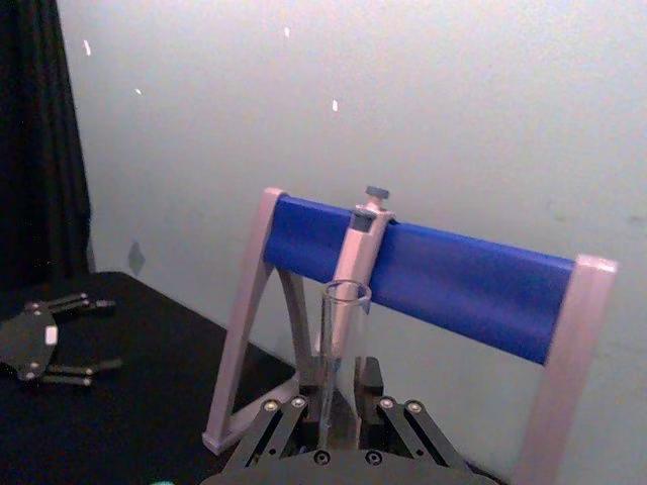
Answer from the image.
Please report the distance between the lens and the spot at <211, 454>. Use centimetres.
41.7 cm

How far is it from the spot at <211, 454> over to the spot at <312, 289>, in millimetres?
225 mm

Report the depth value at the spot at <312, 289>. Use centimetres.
53.4 cm

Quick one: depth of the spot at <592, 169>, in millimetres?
319 mm

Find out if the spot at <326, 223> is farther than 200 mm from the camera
Yep

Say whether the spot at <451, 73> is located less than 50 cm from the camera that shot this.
Yep

